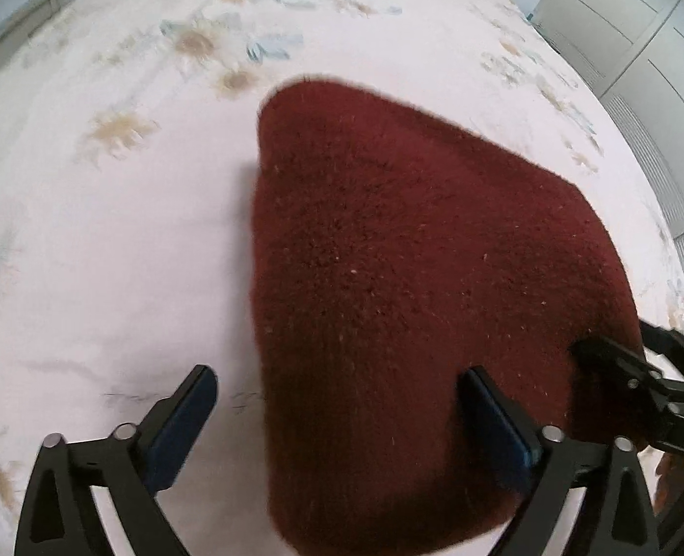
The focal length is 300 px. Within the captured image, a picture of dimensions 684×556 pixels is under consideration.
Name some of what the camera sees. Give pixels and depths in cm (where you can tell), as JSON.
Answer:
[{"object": "flowered bedspread", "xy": [90, 254], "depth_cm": 15.4}, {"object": "dark red knitted garment", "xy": [408, 304]}]

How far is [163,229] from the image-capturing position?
17.2 centimetres

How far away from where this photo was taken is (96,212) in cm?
16.4

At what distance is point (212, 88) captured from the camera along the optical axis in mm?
220

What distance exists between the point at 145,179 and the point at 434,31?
1.582 ft

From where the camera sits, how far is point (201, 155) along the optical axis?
0.194 meters

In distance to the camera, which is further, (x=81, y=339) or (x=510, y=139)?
(x=510, y=139)

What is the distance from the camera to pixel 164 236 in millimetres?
171

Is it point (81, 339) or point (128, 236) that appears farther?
point (128, 236)

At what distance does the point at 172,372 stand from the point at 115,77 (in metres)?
0.330

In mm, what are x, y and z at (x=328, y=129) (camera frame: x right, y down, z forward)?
(-7, -75, 139)

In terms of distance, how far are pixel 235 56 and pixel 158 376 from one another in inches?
12.09

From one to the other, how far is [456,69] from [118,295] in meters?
0.443

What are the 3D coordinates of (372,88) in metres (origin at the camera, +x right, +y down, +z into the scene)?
(0.031, -0.186, 0.254)

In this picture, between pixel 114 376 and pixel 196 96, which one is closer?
pixel 114 376

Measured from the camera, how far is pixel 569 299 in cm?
14.1

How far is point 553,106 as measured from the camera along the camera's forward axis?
1.185 feet

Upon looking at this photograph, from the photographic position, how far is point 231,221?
0.183m
